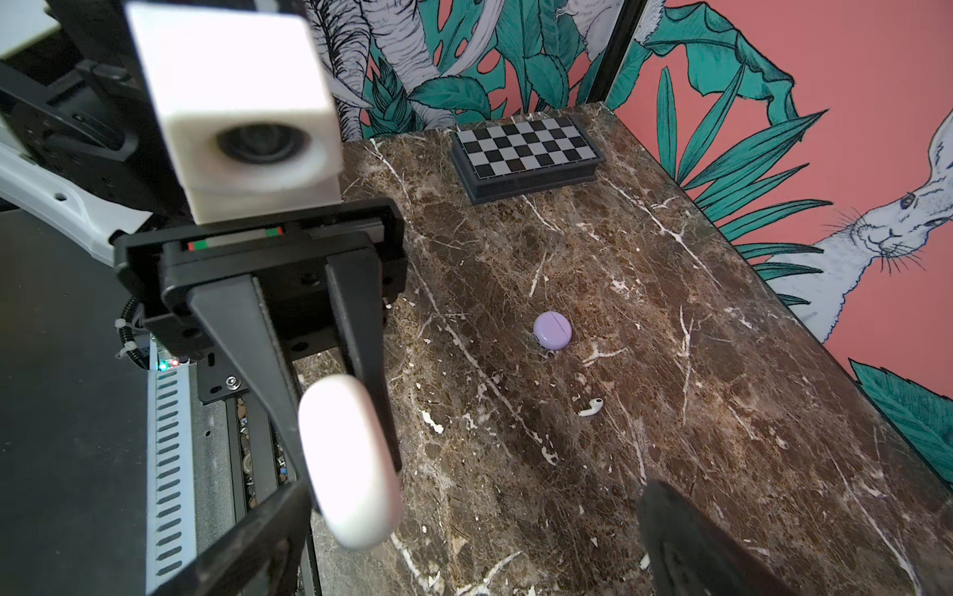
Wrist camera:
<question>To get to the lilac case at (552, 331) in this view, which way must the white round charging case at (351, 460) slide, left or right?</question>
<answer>right</answer>
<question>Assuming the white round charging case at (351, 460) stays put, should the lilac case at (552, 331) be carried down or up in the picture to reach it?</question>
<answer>down</answer>
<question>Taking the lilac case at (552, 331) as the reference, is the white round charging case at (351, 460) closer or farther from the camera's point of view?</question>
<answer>closer</answer>
